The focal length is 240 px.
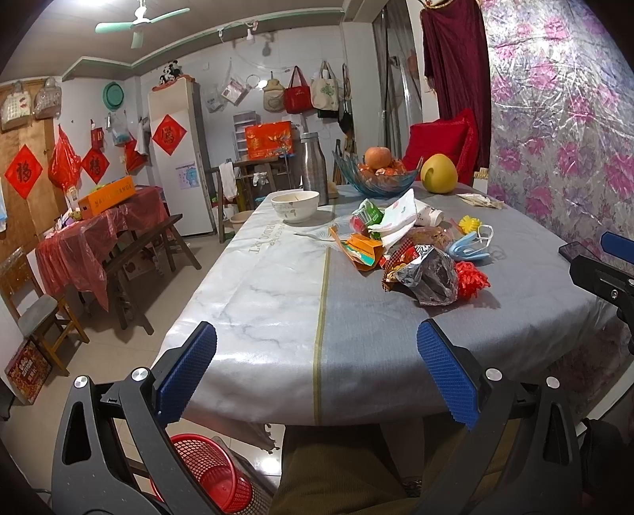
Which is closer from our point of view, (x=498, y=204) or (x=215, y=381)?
(x=215, y=381)

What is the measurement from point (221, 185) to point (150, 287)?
1.15m

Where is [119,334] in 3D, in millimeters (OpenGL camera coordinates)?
(-1351, -546, -1190)

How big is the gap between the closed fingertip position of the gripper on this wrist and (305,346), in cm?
12.5

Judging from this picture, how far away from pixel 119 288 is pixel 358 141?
97.08 inches

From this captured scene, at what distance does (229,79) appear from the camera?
2025mm

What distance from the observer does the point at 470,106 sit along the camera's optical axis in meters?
0.80

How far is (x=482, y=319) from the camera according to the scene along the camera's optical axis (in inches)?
8.97

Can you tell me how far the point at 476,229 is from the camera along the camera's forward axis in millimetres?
390

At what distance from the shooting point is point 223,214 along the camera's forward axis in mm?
2289

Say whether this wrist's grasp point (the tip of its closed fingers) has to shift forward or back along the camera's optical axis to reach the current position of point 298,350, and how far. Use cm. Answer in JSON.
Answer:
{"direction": "forward", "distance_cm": 10.4}

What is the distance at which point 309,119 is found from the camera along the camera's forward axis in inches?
90.65

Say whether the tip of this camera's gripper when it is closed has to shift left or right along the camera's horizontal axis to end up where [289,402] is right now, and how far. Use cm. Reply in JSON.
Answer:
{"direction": "left", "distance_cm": 2.7}

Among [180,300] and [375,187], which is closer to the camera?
[375,187]

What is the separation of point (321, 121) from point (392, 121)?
0.76 m

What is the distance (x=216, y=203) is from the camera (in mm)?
2430

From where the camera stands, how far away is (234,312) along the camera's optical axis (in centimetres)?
29.7

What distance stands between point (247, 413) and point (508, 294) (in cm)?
35.4

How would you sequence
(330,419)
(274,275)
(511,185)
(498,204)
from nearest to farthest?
(330,419) < (274,275) < (498,204) < (511,185)

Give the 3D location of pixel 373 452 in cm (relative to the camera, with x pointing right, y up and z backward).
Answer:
(7.6, -26.7, -24.2)

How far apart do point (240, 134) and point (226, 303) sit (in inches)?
93.30

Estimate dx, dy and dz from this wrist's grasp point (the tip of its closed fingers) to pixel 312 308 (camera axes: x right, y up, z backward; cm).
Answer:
(-0.5, -3.1, -16.3)

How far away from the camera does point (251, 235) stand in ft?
1.75

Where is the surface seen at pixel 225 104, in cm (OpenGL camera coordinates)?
(-100.2, 163.6, -216.0)

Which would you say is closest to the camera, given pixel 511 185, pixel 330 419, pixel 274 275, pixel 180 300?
pixel 330 419

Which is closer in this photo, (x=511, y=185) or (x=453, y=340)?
(x=453, y=340)

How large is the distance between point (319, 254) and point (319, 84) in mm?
2392
